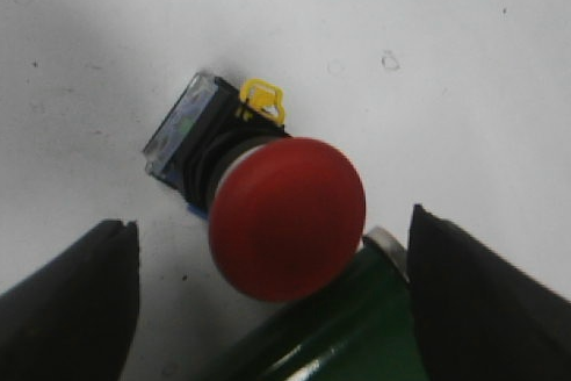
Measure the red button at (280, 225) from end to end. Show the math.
True size ≈ 3.9 cm
Edge pixels: (228, 279), (347, 159)
Size in pixels = √((347 − 228)² + (279 − 159)²) = 169 px
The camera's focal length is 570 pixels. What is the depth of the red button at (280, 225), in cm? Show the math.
Distance = focal length × true size / size in pixels = 570 × 3.9 / 169 = 13.2 cm
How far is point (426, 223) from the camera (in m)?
0.12
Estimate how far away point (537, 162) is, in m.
0.26
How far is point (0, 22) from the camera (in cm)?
16.4
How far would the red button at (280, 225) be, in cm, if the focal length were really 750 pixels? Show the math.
Distance = focal length × true size / size in pixels = 750 × 3.9 / 169 = 17.3 cm
